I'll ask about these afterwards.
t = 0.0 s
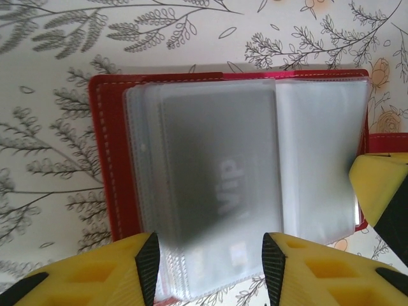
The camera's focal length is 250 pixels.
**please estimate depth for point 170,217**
0.102 metres.

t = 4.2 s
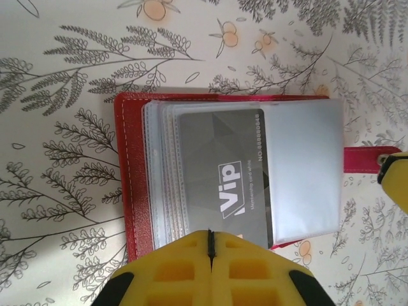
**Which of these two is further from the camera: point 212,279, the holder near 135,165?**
The holder near 135,165.

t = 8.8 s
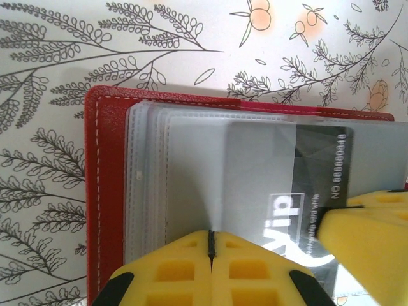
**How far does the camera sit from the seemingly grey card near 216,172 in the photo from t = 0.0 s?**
0.108 metres.

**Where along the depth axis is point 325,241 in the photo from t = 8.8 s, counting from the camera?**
0.104 metres.

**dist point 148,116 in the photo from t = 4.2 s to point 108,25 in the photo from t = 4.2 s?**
0.047 metres.

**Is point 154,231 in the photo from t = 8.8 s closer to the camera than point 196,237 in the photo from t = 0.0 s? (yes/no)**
Yes.

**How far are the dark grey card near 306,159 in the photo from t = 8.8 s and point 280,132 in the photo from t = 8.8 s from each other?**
0.016 metres.

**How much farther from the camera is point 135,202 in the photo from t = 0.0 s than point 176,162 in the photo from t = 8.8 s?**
0.020 metres.

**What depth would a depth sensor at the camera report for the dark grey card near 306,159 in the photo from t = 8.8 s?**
0.099 metres.

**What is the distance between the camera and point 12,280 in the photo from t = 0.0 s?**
0.095 metres.

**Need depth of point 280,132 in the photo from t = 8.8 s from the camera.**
0.094 metres.

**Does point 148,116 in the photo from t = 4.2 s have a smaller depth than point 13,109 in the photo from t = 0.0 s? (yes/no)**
No.

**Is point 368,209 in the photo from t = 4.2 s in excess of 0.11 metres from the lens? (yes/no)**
Yes.

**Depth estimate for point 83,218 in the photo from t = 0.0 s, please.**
0.103 metres.

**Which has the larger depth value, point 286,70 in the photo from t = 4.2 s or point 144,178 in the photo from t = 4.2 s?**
Point 286,70 in the photo from t = 4.2 s.

